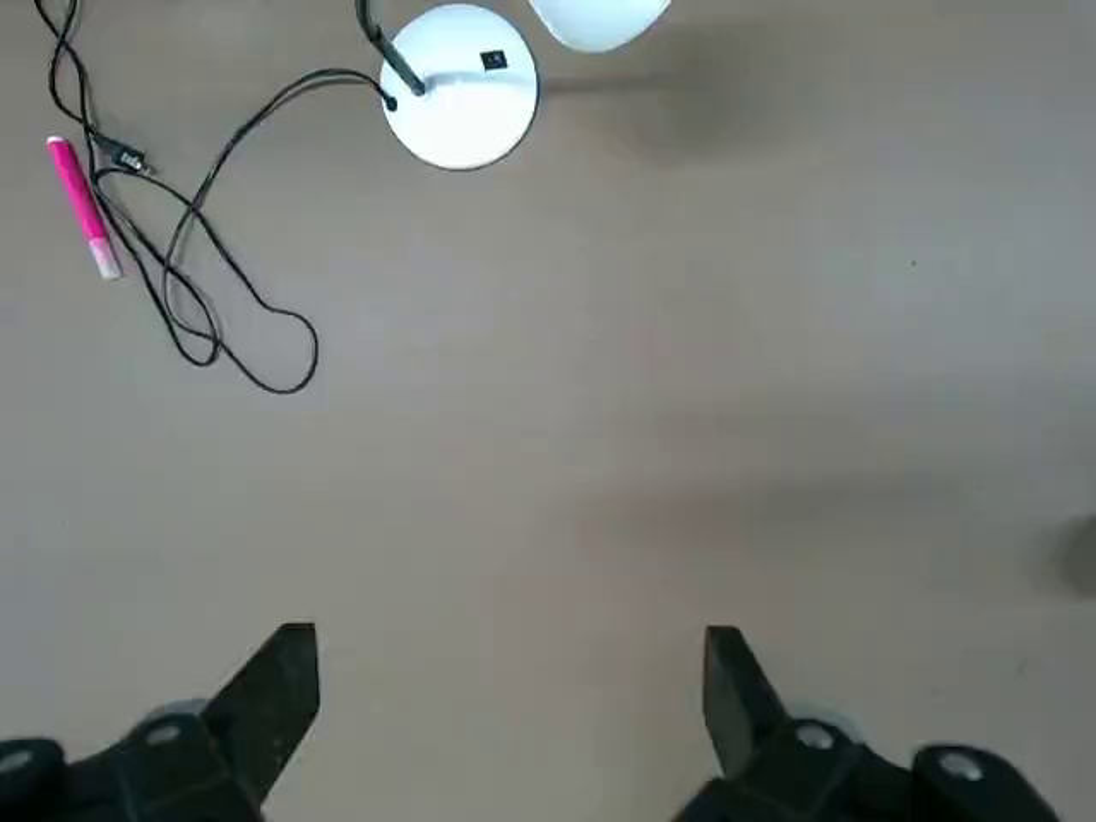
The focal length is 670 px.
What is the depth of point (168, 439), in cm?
63.5
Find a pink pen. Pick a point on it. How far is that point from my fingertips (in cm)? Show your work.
Where the fingertips would meet: pixel (515, 636), depth ~ 15.6 cm
Pink pen: pixel (83, 206), depth ~ 60.7 cm
Forward = object depth - fingertip depth = 60.7 - 15.6 = 45.1 cm
Right of the fingertips ~ -42.4 cm
Down from the fingertips ~ -24.8 cm
Straight-line distance = sqrt(forward**2 + right**2 + down**2) = sqrt(45.1**2 + (-42.4)**2 + (-24.8)**2) = 66.7 cm
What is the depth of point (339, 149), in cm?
60.4
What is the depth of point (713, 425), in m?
0.617
